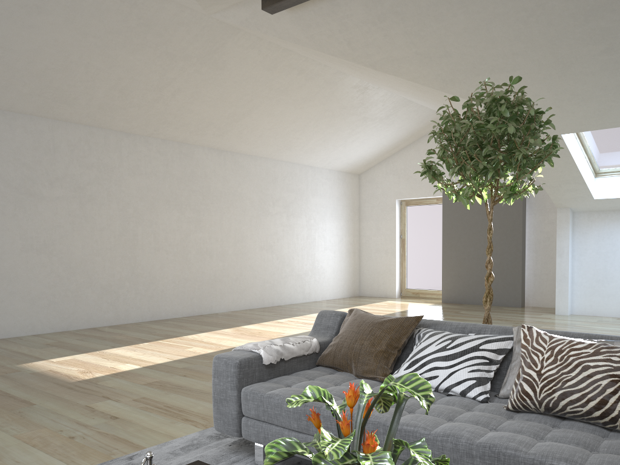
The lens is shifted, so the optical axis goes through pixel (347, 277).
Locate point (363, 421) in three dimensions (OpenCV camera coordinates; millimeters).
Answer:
(34, 304, 1130)

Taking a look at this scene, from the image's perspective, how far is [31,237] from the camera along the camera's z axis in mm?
6795

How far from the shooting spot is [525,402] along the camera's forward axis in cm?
212

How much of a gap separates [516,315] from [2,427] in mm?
7178

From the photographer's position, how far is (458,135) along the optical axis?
295 cm

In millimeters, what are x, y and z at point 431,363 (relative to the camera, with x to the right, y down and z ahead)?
(393, 404, 2508)

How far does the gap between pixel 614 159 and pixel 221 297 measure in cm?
648

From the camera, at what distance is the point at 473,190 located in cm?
302

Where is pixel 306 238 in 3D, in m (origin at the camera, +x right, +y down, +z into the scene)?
(-0.83, -0.79, 10.87)

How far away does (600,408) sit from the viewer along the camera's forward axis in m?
1.94

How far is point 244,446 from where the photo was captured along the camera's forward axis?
9.54 feet

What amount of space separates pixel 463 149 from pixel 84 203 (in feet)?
19.6

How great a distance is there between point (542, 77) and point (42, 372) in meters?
5.73

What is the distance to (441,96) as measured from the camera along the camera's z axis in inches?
277

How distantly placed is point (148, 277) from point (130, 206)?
1080 mm

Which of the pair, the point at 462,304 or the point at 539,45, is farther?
the point at 462,304

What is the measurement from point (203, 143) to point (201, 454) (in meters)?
6.88

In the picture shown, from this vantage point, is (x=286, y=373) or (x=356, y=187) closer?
(x=286, y=373)

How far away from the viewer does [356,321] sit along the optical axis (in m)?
2.98

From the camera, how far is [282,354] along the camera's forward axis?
281cm

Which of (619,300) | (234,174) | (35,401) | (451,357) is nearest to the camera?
(451,357)

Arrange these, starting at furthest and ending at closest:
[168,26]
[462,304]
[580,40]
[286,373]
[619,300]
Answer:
1. [462,304]
2. [619,300]
3. [168,26]
4. [580,40]
5. [286,373]

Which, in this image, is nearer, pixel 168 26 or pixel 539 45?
pixel 539 45
